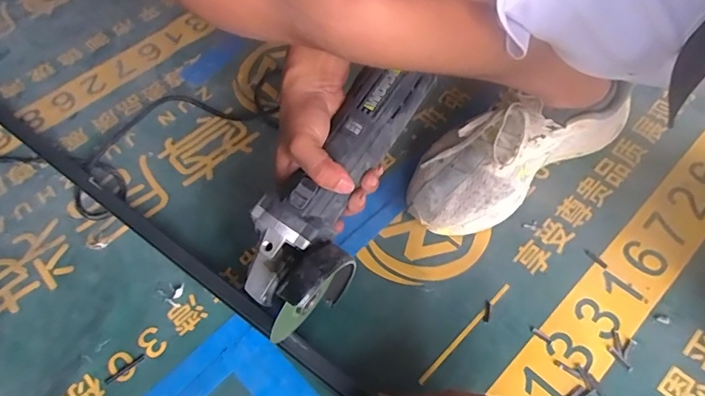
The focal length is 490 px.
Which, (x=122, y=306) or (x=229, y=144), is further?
(x=229, y=144)

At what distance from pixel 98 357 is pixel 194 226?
166 mm

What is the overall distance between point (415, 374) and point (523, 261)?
0.544ft

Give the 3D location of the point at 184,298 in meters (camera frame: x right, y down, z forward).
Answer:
(-0.178, 0.106, 0.520)

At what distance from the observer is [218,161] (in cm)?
62.2

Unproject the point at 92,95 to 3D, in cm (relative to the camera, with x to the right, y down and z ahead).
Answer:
(-37.3, -14.8, 70.4)

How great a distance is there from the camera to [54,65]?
736 millimetres

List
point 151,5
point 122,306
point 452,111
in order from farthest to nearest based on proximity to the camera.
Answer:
point 151,5, point 452,111, point 122,306

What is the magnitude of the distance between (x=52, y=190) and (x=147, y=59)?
0.789 feet

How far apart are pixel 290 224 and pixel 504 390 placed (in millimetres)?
248

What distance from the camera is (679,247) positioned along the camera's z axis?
51.0cm

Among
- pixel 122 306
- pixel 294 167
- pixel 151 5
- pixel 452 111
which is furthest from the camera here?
pixel 151 5

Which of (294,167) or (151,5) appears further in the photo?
(151,5)

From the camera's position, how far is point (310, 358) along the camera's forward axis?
1.489 feet

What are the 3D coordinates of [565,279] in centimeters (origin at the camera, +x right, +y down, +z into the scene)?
(21.8, 8.4, 50.3)

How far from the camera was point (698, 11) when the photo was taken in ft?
0.988

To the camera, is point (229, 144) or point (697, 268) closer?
point (697, 268)

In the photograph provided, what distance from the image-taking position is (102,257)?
551 millimetres

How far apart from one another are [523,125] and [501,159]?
40 millimetres

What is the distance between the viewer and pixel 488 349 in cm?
47.0

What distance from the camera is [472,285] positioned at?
20.01 inches

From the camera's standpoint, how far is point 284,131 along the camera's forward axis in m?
0.451

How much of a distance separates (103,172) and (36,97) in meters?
0.200
